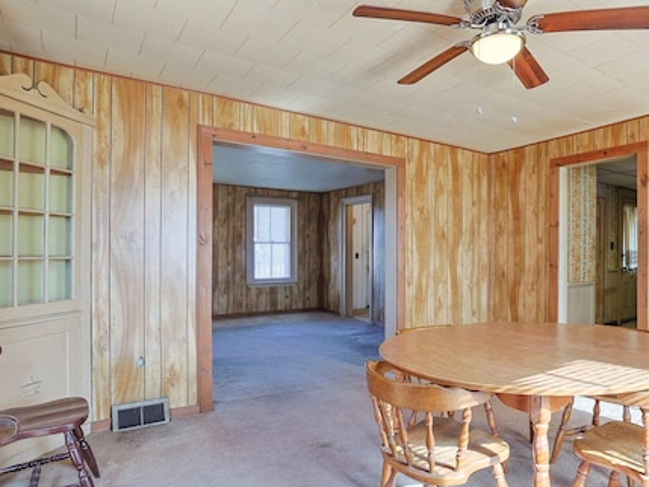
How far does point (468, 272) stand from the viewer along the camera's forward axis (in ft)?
16.0

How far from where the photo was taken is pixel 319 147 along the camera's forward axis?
4.03 m

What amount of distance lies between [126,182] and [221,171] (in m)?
3.62

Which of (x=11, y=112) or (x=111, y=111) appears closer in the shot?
(x=11, y=112)

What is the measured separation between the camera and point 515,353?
1.90 metres

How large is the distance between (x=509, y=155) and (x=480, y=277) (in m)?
1.48

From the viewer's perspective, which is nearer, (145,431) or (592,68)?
(592,68)

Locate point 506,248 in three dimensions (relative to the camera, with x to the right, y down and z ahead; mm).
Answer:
(2148, 64, 4805)

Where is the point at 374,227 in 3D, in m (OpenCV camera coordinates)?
(0.89, -0.26, 7.25)

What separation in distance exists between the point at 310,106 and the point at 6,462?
10.1 ft

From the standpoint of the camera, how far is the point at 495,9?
1730 millimetres

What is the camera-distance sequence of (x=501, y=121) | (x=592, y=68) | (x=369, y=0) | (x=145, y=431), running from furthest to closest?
1. (x=501, y=121)
2. (x=145, y=431)
3. (x=592, y=68)
4. (x=369, y=0)

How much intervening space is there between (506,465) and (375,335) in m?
4.04

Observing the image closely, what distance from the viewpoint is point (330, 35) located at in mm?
2498

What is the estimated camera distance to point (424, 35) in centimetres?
238

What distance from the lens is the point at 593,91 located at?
297cm

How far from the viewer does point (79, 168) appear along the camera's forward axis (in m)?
3.12

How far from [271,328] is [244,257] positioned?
1.77 meters

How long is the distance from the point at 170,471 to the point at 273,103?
108 inches

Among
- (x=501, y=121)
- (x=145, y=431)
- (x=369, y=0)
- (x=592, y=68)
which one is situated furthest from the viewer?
(x=501, y=121)

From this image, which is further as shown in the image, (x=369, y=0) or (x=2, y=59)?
(x=2, y=59)

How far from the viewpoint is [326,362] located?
485 cm

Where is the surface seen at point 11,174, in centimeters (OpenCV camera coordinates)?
(-177, -39, 279)
